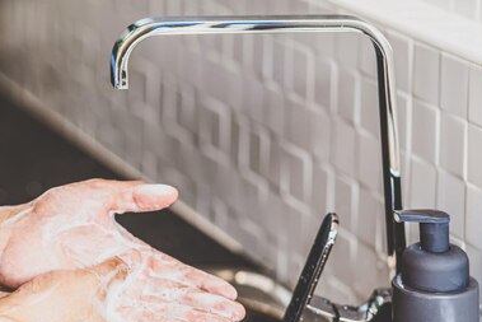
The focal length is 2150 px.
Before I do anything, I need to know how wide the curved faucet spout is. I need it in centimeters. Roughly is fine. Spell it out.
twenty centimetres
How long does the dispenser pump nozzle measure from end to end (centimeters)? Roughly is fine. Spell it out.
five centimetres
Range to the curved faucet spout (centimeters)? Roughly is fine. Spell it out.
one hundred fifty-five centimetres
